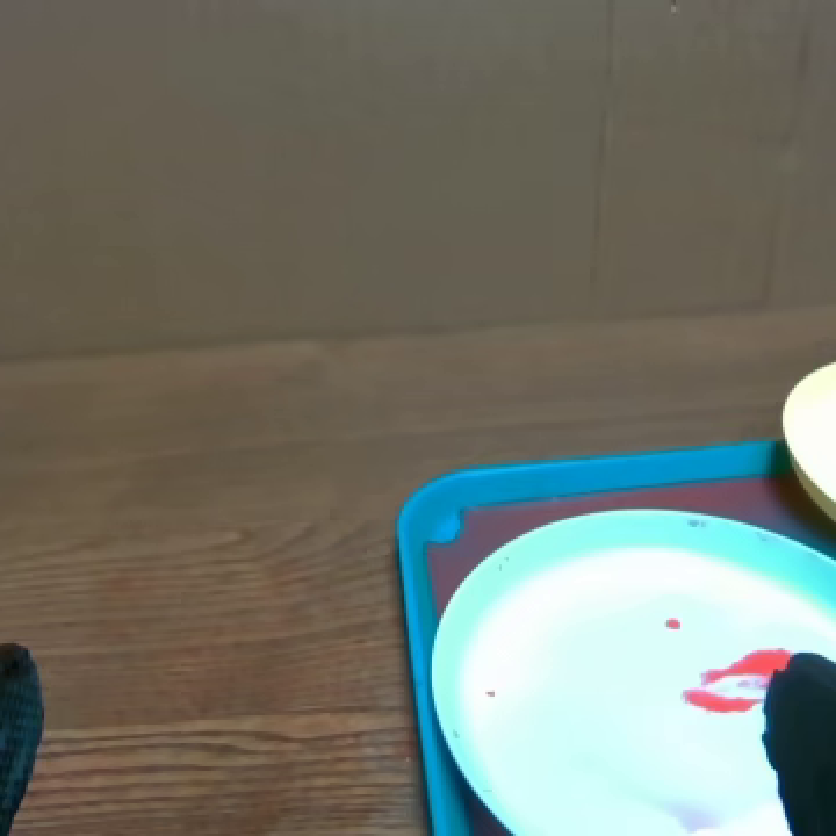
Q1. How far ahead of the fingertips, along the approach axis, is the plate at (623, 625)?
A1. 0.178 m

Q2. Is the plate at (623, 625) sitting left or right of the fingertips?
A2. right

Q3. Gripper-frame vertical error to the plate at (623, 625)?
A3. 0.147 m down

